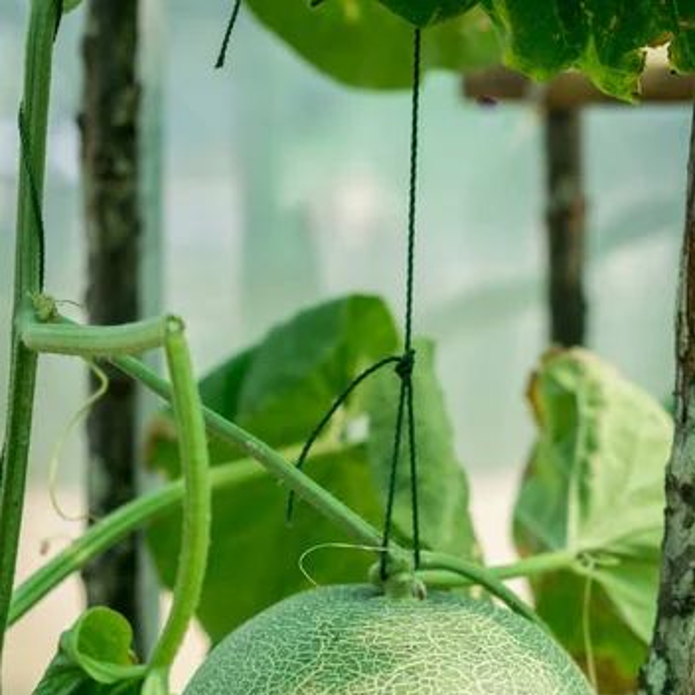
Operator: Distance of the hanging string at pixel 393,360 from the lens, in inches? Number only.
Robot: 32.6
